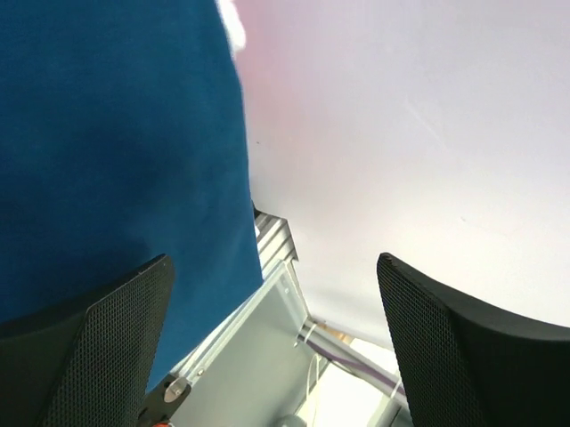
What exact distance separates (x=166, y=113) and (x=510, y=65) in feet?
0.54

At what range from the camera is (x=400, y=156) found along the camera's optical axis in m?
0.25

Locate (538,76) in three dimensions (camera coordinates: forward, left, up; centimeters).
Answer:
(17.0, -12.3, 6.8)

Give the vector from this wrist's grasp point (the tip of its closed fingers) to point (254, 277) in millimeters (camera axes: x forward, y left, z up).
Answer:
(105, 18, -26)

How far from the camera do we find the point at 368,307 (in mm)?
494

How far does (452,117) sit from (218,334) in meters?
0.35

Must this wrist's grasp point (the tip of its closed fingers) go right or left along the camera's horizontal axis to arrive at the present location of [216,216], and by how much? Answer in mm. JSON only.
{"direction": "left", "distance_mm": 31}

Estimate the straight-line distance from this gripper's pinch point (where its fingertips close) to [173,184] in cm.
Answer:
5.5

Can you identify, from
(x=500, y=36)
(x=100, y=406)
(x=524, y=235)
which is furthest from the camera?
(x=524, y=235)

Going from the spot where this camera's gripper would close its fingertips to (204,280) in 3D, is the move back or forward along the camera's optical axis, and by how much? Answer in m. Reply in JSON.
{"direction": "forward", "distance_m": 0.051}

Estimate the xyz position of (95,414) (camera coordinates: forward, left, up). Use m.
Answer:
(0.088, 0.049, -0.051)

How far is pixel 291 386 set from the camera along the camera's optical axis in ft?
2.34

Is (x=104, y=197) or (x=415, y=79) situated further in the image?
(x=415, y=79)

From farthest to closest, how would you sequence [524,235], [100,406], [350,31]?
[524,235] > [350,31] > [100,406]

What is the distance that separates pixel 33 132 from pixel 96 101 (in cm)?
2.2

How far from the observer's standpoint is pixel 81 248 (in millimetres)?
129

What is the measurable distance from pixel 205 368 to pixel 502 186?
382 millimetres

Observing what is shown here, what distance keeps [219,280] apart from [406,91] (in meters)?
0.16

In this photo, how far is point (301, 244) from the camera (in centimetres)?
44.9

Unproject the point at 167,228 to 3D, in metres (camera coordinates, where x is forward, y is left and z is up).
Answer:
(0.161, 0.055, -0.006)

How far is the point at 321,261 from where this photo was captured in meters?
0.46

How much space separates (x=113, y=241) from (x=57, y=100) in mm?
56

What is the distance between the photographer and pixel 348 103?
23.9 cm

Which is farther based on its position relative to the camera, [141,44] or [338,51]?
[338,51]

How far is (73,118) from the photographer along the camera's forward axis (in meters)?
0.11

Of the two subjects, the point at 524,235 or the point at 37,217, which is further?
the point at 524,235

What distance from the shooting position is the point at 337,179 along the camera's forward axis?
31.0 cm
